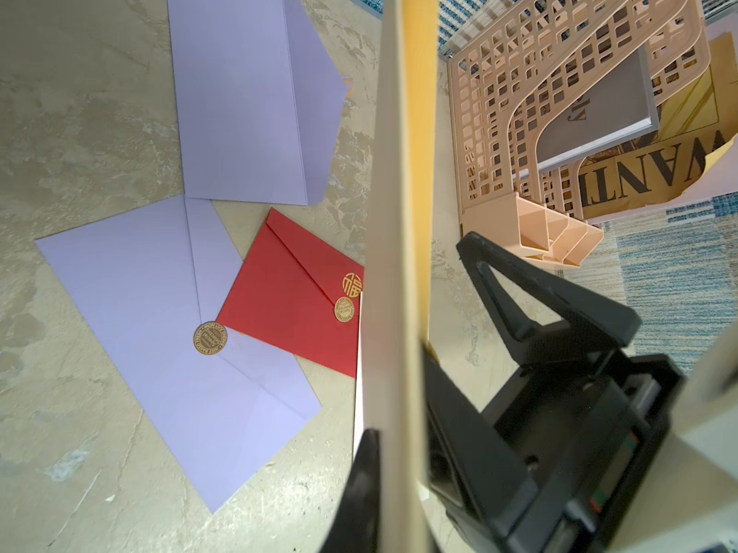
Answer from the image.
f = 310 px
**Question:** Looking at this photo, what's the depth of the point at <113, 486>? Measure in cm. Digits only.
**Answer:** 21.7

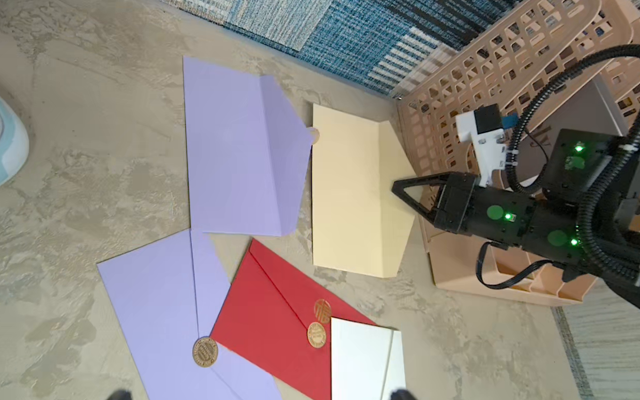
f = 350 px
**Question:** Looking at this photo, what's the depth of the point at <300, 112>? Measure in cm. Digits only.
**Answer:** 50.3

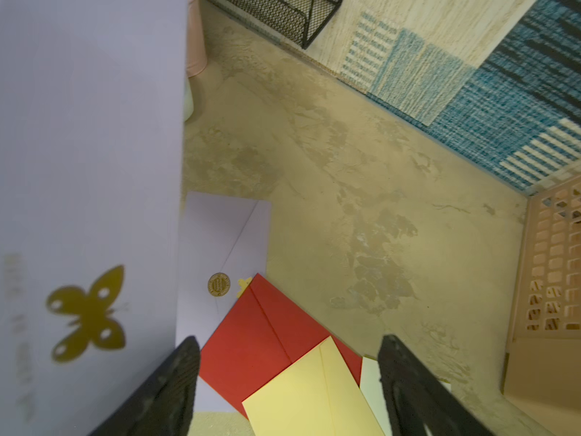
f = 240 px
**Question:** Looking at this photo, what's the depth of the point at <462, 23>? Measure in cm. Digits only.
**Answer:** 34.9

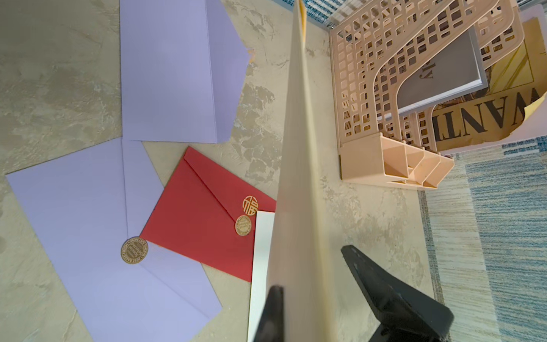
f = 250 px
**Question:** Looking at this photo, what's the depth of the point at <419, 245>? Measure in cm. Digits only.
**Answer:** 61.8

